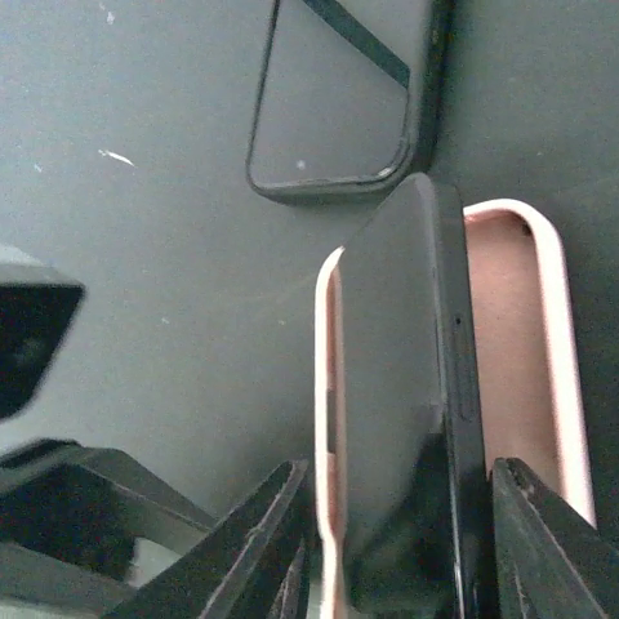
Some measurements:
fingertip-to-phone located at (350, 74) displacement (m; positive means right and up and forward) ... [-0.02, 0.07, 0.11]
